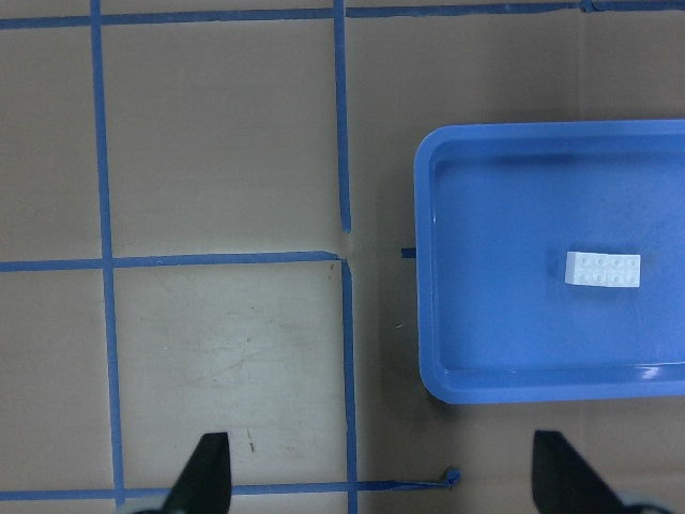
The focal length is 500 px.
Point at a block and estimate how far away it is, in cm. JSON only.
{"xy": [605, 270], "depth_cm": 48.4}
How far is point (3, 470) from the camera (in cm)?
51.0
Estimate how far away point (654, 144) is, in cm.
48.6
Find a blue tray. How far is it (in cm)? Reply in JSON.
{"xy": [512, 197], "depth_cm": 49.9}
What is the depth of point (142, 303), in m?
0.504
